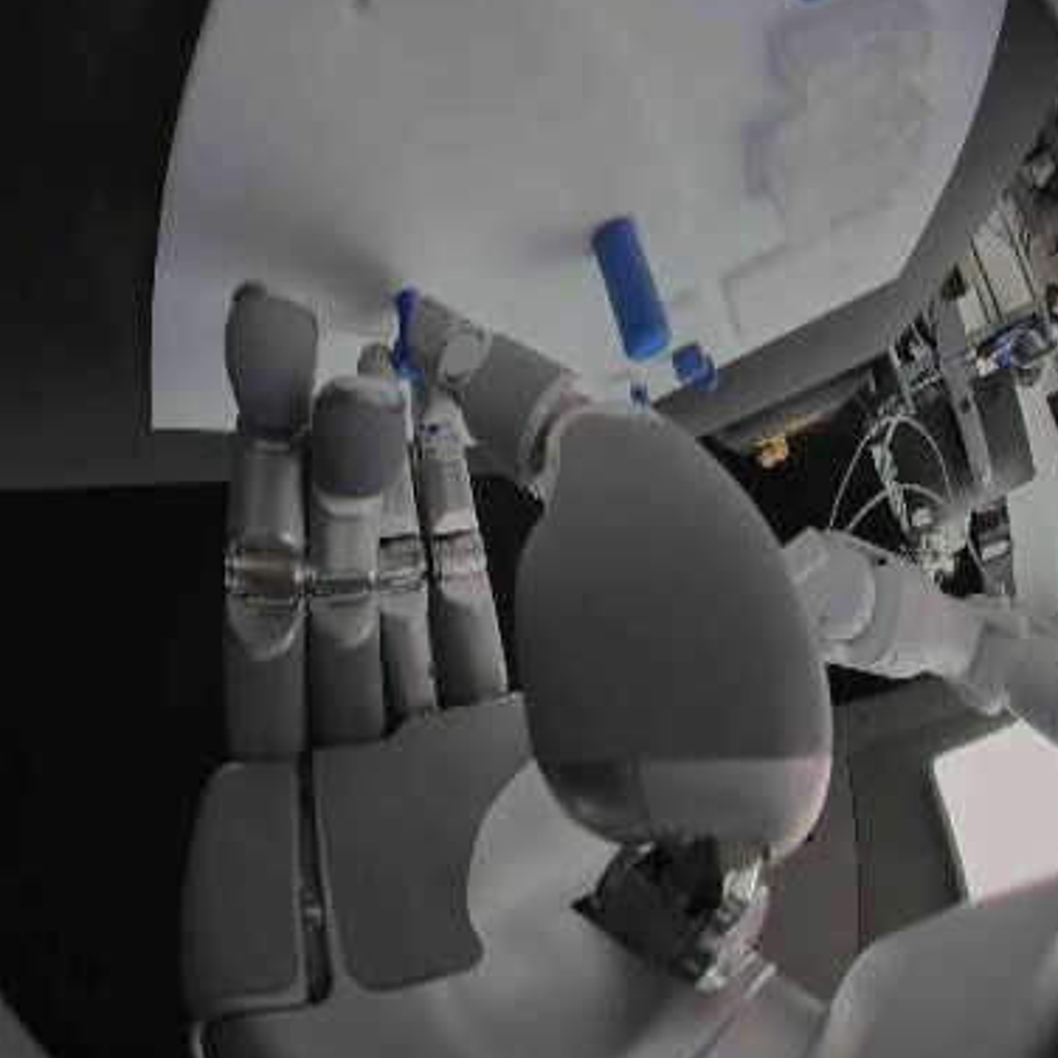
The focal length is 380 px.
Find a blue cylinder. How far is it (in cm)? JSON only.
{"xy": [642, 327], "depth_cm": 10.8}
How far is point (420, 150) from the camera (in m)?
0.09
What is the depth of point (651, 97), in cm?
8.4
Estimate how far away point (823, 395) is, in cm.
106.8
